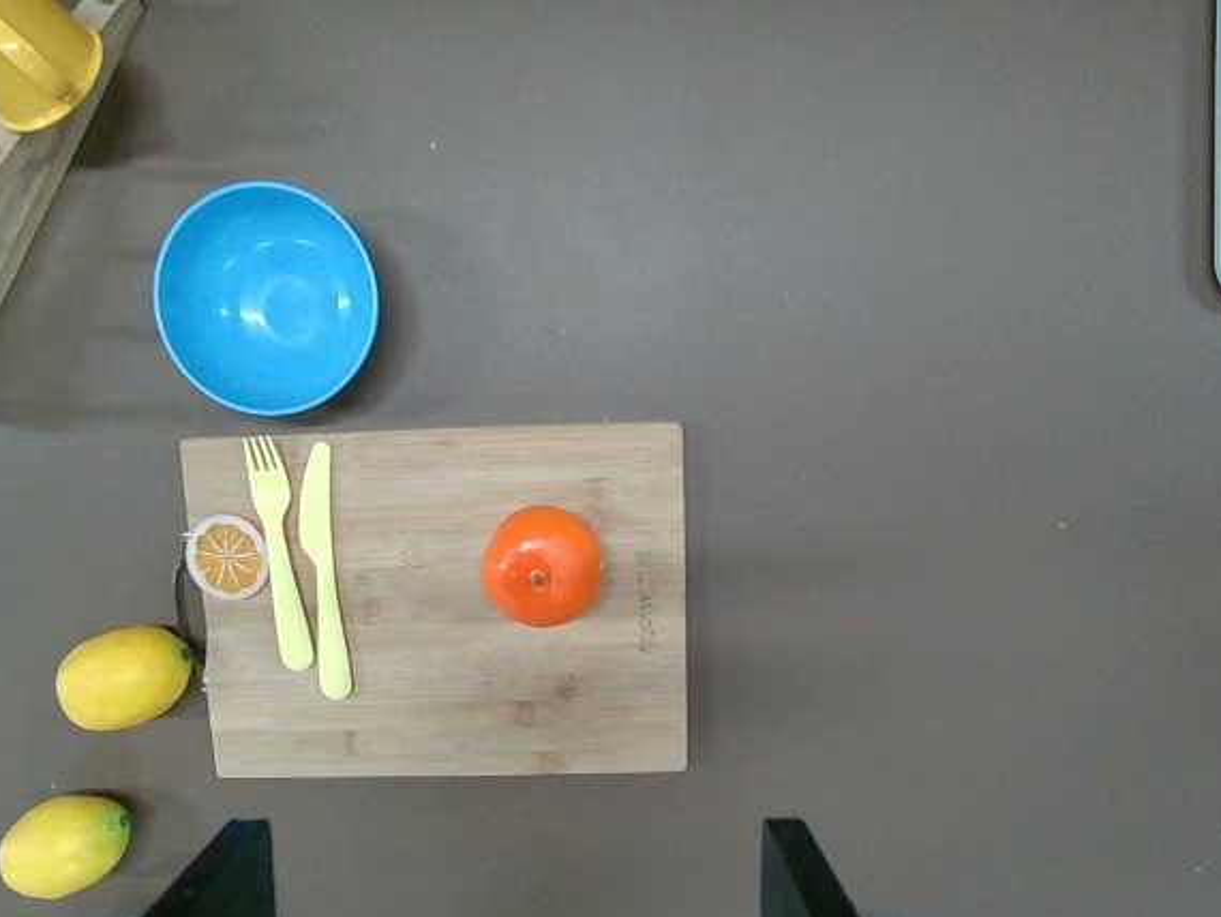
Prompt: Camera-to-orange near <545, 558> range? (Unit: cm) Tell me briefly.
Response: 48.5 cm, roughly.

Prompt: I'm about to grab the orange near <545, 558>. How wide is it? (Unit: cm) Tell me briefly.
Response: Close to 6.9 cm.

